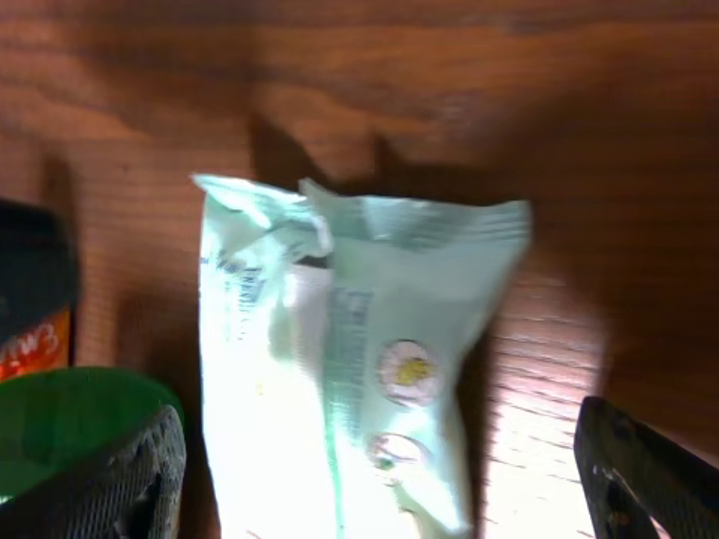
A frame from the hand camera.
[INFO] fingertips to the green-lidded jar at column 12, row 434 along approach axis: 29 mm
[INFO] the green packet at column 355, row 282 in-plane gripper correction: left by 3 mm, then up by 28 mm
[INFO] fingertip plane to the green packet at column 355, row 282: 15 mm
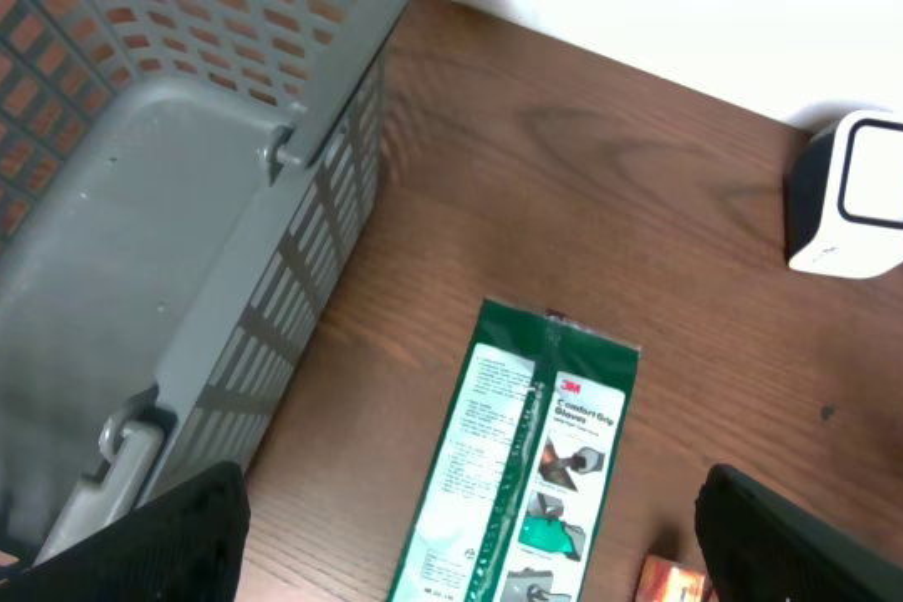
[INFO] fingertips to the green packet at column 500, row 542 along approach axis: 211 mm
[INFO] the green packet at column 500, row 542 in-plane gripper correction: right by 24 mm, then down by 265 mm
